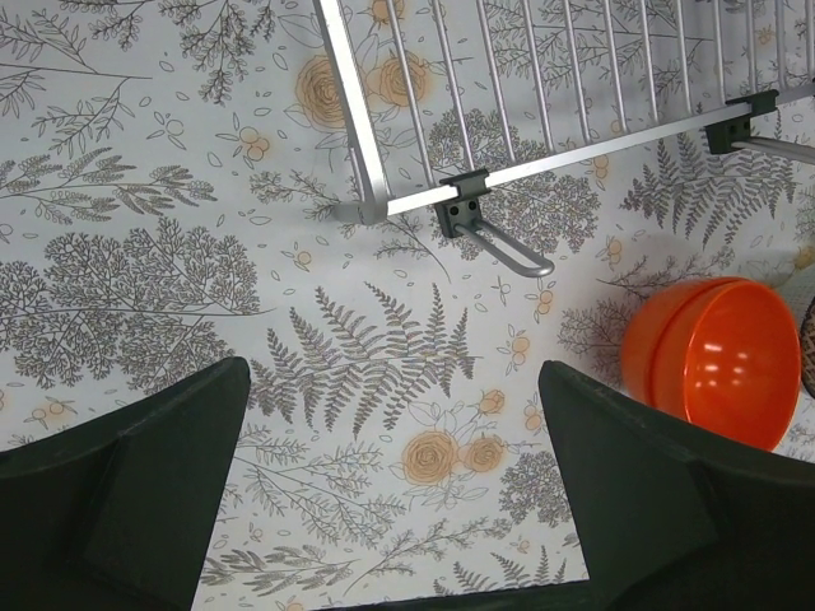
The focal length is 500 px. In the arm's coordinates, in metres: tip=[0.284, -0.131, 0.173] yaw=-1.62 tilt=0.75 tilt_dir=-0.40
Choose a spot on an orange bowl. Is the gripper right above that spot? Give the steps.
Orange bowl: pixel (726, 368)
Going straight down, the gripper lands at: (315, 294)
Gap right in the picture ≈ 0.275 m
Gap up in the picture ≈ -0.056 m
Picture right, in the arm's axes = (cos(yaw), sin(yaw)) = (cos(-1.62), sin(-1.62)) = (-0.049, -0.999)
Picture up, in the arm's axes = (-sin(yaw), cos(yaw)) = (0.999, -0.049)
Move = gap right · picture right + gap up · picture up = 0.275 · (-0.049, -0.999) + (-0.056) · (0.999, -0.049) = (-0.069, -0.272) m
Goal = tip + move = (0.284, -0.131) + (-0.069, -0.272) = (0.215, -0.403) m
Distance to move = √((-0.069)² + (-0.272)²) = 0.281 m
Lined up (within 0.02 m)? 0.281 ≥ 0.02, so no
